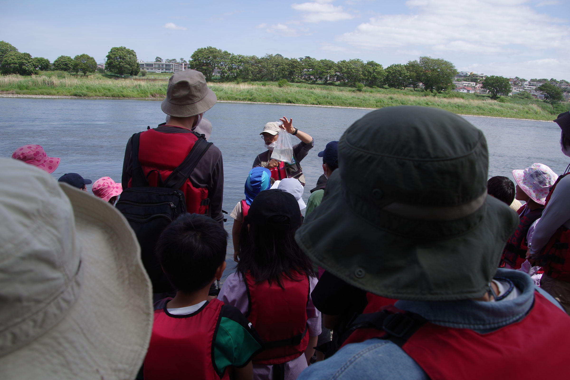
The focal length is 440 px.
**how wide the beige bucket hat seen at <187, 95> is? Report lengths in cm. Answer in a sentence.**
The span of the beige bucket hat seen at <187, 95> from edge to edge is 26.8 cm.

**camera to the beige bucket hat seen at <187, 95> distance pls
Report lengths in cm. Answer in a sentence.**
The range from the camera to the beige bucket hat seen at <187, 95> is 227.7 cm.

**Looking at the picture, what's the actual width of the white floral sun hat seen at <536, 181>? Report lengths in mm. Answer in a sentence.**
The breadth of the white floral sun hat seen at <536, 181> is about 244 mm.

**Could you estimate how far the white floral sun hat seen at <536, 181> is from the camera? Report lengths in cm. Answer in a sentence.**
The white floral sun hat seen at <536, 181> sits 262.1 cm from the camera.

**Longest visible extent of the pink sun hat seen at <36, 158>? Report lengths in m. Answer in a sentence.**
Measured end to end, the pink sun hat seen at <36, 158> is approximately 0.301 m.

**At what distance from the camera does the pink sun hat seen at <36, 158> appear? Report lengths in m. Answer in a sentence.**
In camera coordinates, the pink sun hat seen at <36, 158> has a depth of 2.904 m.

